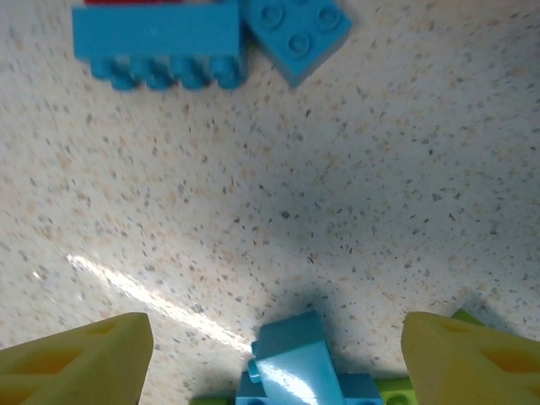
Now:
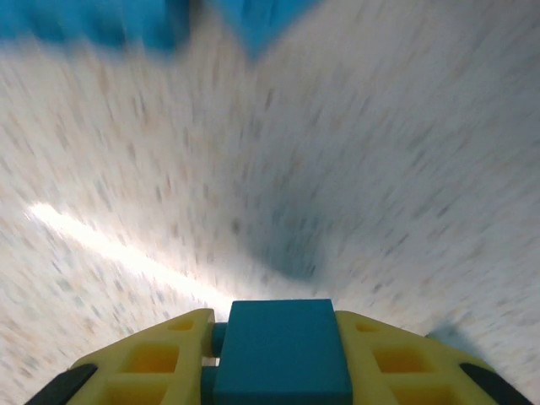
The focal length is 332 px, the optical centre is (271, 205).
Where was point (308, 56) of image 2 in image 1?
[336, 79]
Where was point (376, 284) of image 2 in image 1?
[410, 263]
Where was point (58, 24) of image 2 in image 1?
[165, 68]
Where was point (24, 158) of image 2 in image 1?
[127, 169]
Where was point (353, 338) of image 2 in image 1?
on the gripper
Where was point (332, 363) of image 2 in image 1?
on the gripper
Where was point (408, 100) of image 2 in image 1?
[420, 106]
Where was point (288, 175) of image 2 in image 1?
[326, 171]
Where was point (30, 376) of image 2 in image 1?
hidden
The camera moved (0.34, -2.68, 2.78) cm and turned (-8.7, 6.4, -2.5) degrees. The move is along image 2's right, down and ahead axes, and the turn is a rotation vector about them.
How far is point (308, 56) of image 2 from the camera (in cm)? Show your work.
Match in image 1: (336, 79)
Lens distortion: small
Without the rotation = (336, 79) rotated by (8.7, -6.4, 2.5) degrees = (308, 23)
Shift in y = 23 - 56 = -33 px
Pixels from centre = 23 - 205 = -182 px
Depth = (focal length * move down - pixels from centre * move ahead) / shift = (332 * (-2.68) - (-182) * 2.78) / (-33) = (-889.76 - (-505.96)) / (-33) = -383.8 / (-33) = 11.6 cm
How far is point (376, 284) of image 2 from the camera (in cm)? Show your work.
Match in image 1: (410, 263)
Lens distortion: small
Without the rotation = (410, 263) rotated by (8.7, -6.4, 2.5) degrees = (365, 216)
Shift in y = 216 - 284 = -68 px
Pixels from centre = 216 - 205 = 11 px
Depth = (focal length * move down - pixels from centre * move ahead) / shift = (332 * (-2.68) - 11 * 2.78) / (-68) = (-889.76 - 30.58) / (-68) = -920.34 / (-68) = 13.5 cm
